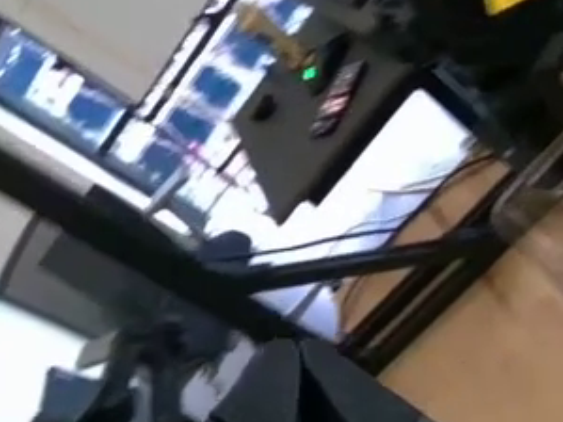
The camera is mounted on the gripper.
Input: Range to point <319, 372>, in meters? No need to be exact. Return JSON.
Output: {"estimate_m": 0.09}
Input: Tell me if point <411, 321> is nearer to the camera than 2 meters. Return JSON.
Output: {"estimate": true}
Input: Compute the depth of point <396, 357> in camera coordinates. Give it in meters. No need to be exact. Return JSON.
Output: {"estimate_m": 0.73}
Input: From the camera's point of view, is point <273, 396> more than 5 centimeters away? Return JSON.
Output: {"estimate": true}
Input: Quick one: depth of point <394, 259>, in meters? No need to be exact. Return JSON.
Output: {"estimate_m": 0.67}
